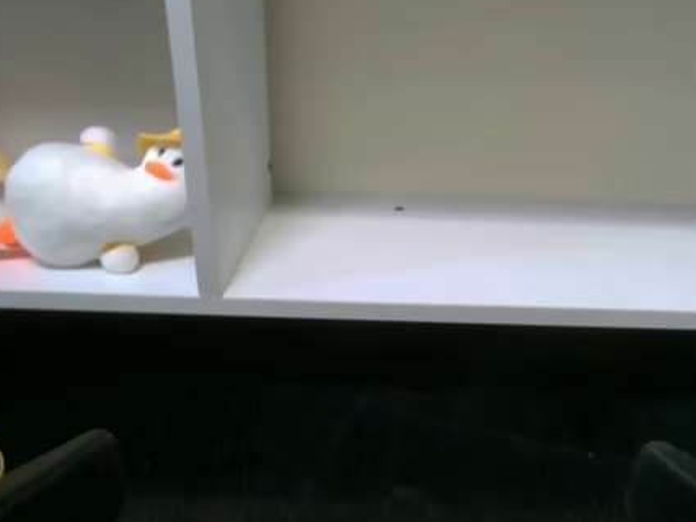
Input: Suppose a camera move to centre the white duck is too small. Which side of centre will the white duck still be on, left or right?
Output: left
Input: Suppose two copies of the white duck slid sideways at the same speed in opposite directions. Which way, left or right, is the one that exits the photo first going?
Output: left
